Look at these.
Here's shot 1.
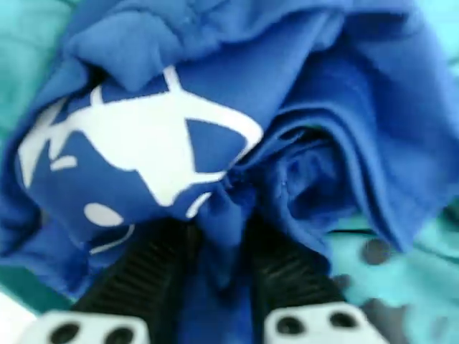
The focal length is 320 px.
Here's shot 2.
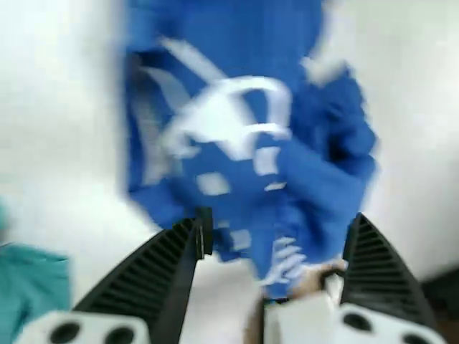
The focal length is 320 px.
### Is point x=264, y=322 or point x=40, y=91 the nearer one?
point x=40, y=91

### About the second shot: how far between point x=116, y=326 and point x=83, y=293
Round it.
approximately 23 centimetres

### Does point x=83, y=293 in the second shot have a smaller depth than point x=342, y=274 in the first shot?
no

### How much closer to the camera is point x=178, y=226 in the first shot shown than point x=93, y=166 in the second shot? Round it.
10 centimetres

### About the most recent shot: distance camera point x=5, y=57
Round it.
approximately 19 centimetres

